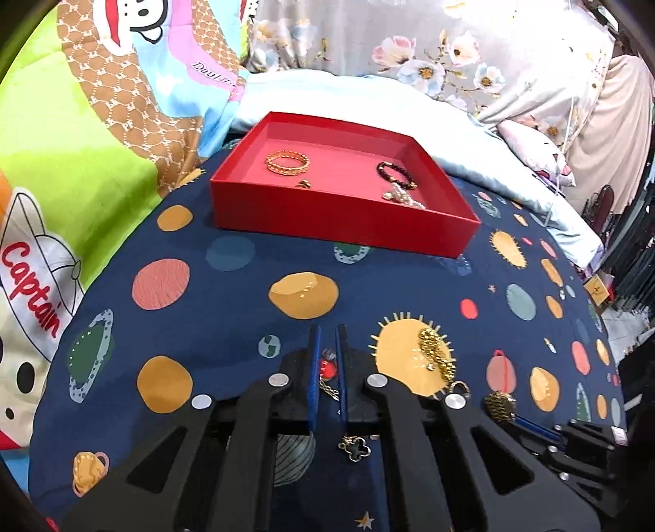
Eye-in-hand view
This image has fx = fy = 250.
Depth reading at the red tray located at column 340, row 223?
8.1 inches
Can you tell me whether the black clover pendant located at column 355, row 447 or the point at column 111, row 289 is closer to the camera?
the black clover pendant located at column 355, row 447
What depth does the camera see the point at column 325, row 471 at?
3.9 inches
Who is nearer to the camera, the point at column 384, row 167 or the point at column 365, row 325?
the point at column 365, row 325
Next: the point at column 272, row 71 or the point at column 372, row 404, which is closer to the camera?
the point at column 372, row 404
